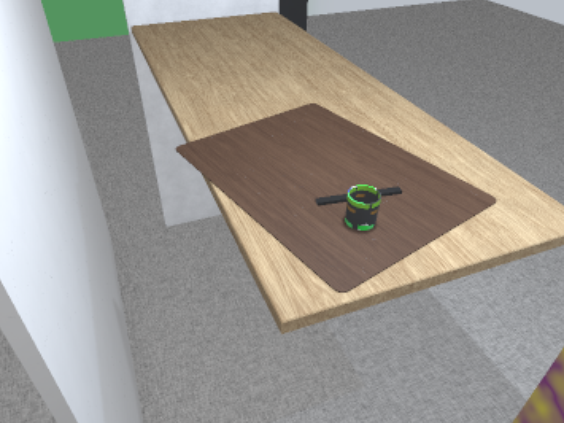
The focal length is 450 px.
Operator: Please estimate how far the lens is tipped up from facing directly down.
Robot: Around 53°
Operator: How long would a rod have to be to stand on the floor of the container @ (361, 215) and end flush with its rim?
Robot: Around 51 mm
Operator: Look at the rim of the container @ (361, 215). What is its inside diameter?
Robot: Around 50 mm
